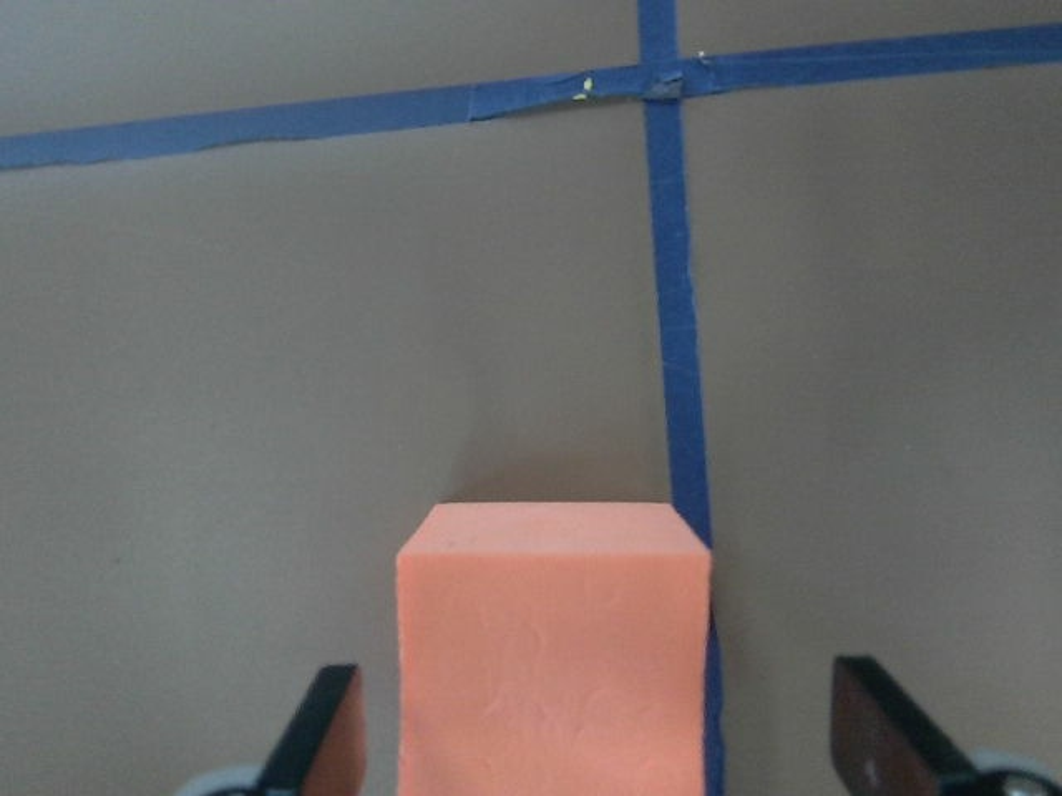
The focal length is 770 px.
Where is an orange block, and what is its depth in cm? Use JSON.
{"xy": [555, 617], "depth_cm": 14.7}
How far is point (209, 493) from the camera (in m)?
0.209
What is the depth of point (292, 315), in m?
0.206
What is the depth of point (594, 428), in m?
0.205
